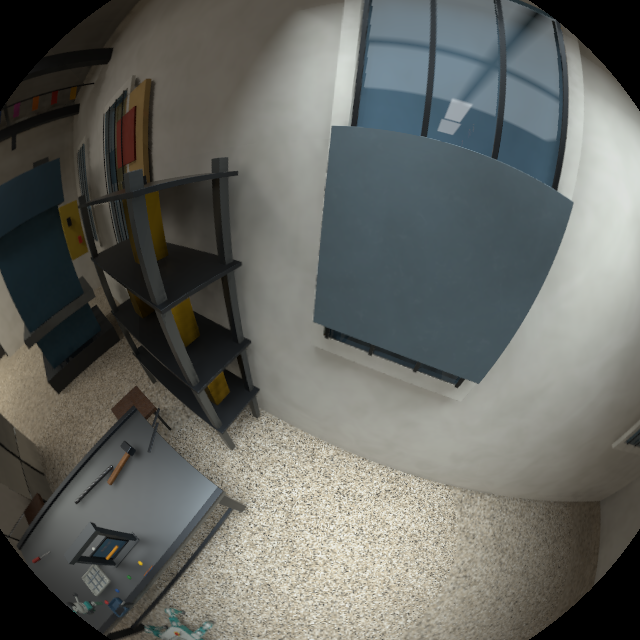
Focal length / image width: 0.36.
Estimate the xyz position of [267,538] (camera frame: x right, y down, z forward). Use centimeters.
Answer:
(-43.9, 182.8, 127.3)

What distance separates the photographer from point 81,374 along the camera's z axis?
82.09 inches

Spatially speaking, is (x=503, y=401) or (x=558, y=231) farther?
(x=503, y=401)

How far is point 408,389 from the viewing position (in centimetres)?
122.9

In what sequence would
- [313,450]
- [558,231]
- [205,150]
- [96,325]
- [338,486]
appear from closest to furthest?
[558,231], [205,150], [338,486], [313,450], [96,325]

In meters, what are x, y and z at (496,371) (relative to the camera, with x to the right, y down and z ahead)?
(0.886, 0.259, 0.899)

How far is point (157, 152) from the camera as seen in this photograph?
1074 millimetres

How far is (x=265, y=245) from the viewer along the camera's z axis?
44.74 inches

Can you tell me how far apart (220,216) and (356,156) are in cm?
73.5

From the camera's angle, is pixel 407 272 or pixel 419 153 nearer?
pixel 419 153

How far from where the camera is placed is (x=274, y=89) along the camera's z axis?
0.63m

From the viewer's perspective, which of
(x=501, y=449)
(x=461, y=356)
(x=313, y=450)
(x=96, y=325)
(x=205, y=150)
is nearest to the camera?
(x=461, y=356)

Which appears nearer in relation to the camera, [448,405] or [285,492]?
[448,405]

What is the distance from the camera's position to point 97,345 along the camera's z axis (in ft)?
7.72

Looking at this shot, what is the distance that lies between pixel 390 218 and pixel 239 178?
81.5cm

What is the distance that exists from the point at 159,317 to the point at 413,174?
115.3cm

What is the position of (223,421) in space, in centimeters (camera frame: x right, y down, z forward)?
(-78.7, 82.8, 164.0)

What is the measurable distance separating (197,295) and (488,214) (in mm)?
1934

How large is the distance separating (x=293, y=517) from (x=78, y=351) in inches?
144.05

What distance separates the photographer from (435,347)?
0.82m

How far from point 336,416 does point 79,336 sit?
3.81 m

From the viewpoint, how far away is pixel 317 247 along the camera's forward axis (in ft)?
3.33

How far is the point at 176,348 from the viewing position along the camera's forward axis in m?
1.01
